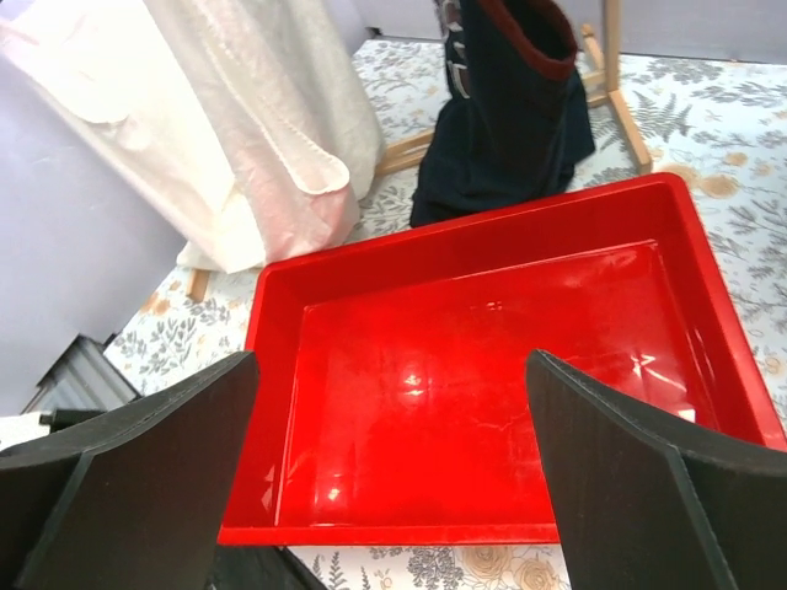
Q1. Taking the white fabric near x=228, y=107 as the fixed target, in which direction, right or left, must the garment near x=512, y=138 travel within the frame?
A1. left

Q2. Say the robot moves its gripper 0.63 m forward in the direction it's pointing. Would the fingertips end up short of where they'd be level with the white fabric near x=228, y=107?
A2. nope

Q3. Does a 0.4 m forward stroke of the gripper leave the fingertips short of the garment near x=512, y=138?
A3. nope

